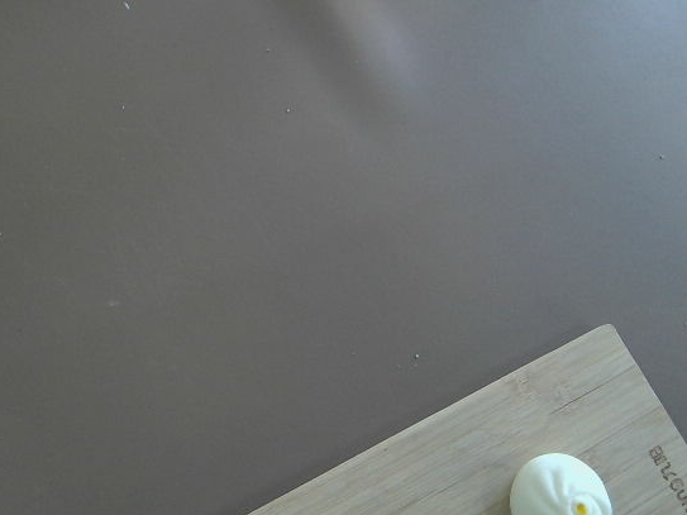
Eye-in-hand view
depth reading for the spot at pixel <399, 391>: 15.9 inches.
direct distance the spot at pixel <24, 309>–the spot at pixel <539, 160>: 15.8 inches.
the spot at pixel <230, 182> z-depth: 17.2 inches.
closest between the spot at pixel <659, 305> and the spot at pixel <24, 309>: The spot at pixel <24, 309>.
